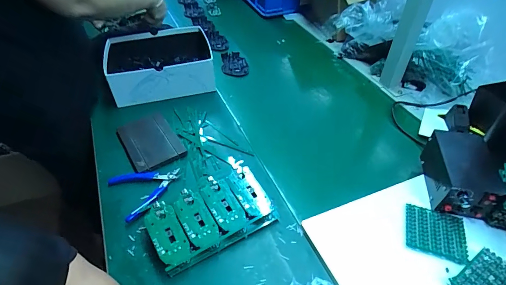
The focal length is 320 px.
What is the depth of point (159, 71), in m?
0.700
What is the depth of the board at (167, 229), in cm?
47.0
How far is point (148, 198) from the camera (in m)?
0.531
